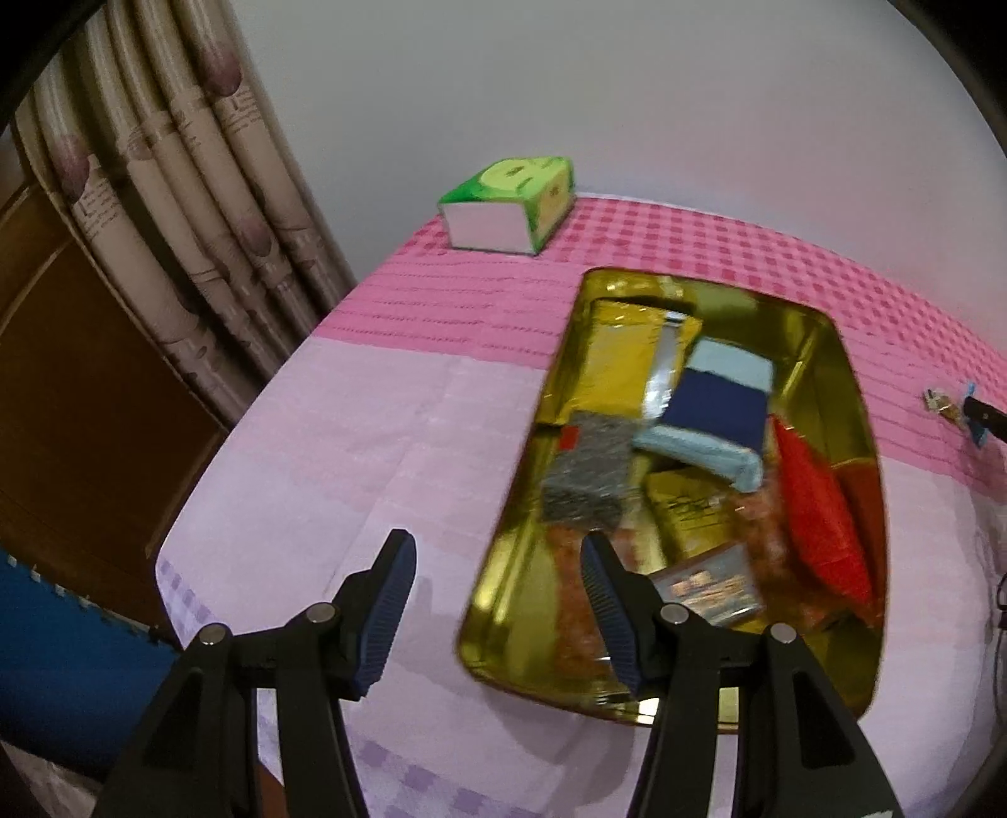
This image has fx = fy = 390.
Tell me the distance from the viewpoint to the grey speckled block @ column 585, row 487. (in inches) about 5.9 inches
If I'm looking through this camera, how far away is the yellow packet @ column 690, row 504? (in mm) about 162 millimeters
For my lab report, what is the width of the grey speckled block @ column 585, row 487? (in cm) about 3.3 centimeters
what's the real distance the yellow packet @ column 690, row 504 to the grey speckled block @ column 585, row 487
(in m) about 0.058 meters
